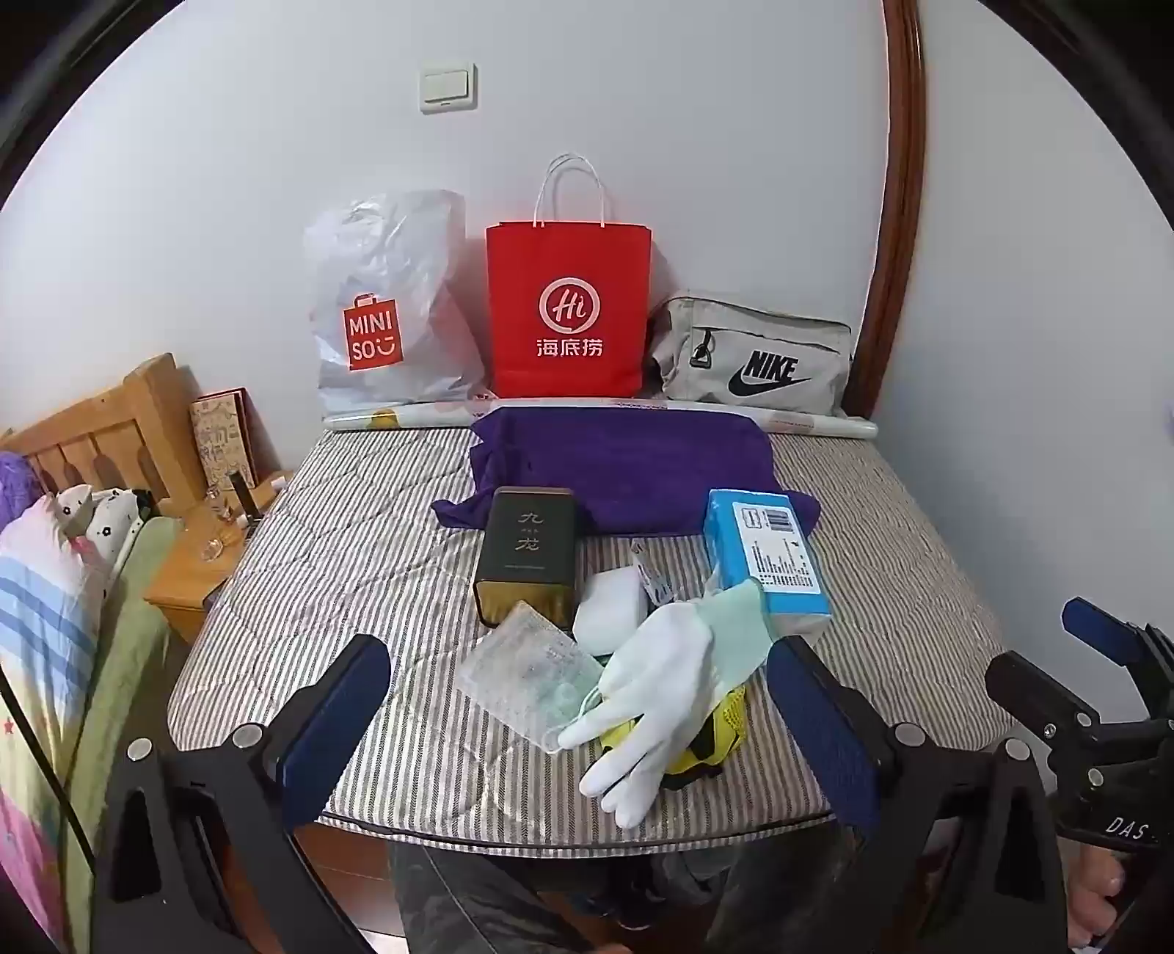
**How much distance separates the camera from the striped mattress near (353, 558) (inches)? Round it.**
17 inches.

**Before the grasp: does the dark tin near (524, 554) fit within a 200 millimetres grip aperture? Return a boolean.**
True

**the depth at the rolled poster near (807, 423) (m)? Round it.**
0.64 metres.

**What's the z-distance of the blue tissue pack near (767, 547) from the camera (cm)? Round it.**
38 centimetres.

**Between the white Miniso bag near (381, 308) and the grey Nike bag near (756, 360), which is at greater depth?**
The grey Nike bag.

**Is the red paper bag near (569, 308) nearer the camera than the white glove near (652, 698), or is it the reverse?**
The white glove.

